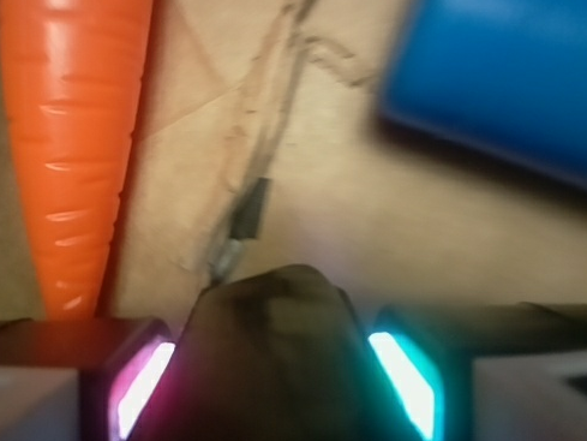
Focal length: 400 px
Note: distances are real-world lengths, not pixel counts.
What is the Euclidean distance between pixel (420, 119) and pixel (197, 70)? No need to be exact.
Approx. 2 inches.
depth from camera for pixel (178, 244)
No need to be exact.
Approx. 3 inches.
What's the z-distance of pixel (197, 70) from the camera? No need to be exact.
Approx. 3 inches.
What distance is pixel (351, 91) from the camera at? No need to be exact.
Approx. 3 inches.
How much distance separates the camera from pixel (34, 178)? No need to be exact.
Approx. 3 inches.
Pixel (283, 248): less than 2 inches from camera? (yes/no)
No.
